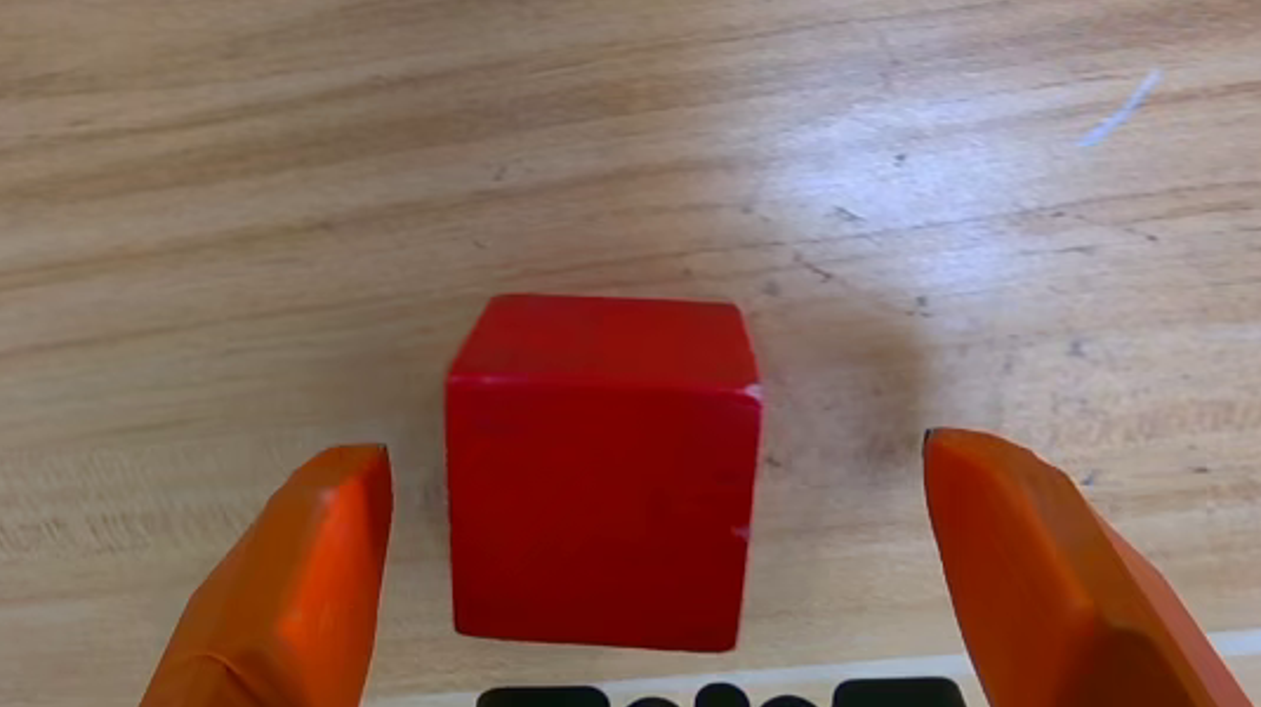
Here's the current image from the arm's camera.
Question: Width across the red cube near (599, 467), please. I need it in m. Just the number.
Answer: 0.037

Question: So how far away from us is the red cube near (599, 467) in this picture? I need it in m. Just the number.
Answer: 0.111

